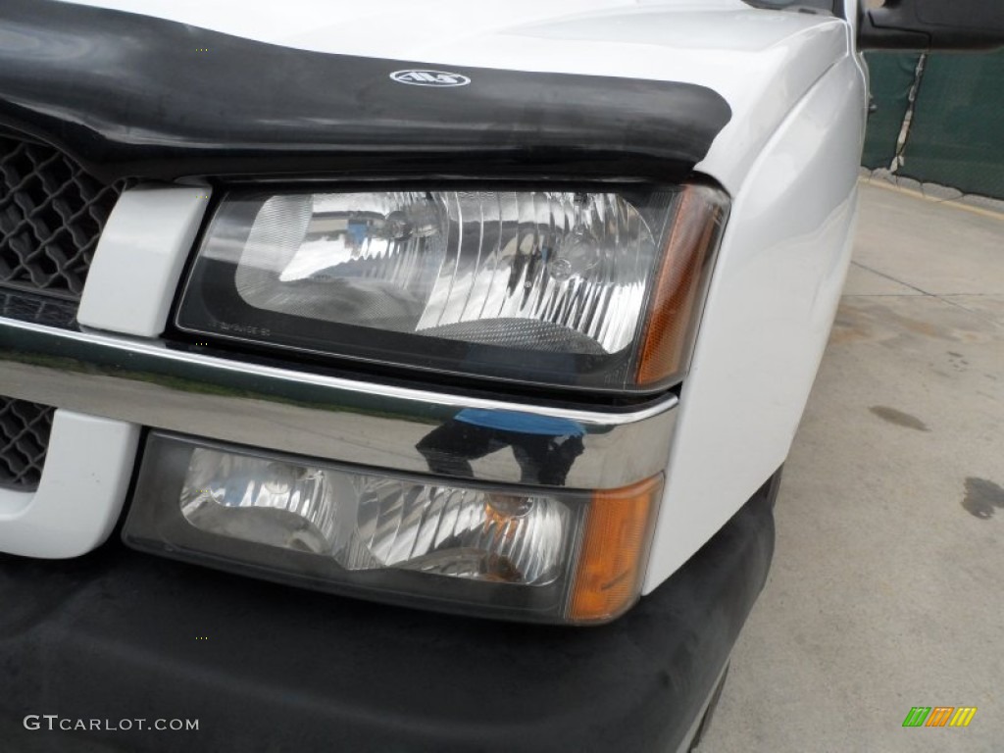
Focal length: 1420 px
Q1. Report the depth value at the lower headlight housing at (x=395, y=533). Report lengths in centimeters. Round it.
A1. 130 cm or so.

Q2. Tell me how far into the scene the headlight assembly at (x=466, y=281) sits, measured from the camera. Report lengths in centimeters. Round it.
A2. Approximately 128 cm.

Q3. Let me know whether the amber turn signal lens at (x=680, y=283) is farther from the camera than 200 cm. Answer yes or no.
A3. No

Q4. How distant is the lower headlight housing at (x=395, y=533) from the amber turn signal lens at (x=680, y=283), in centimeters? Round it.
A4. They're about 35 cm apart.

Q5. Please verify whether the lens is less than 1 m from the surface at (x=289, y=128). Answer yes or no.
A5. No

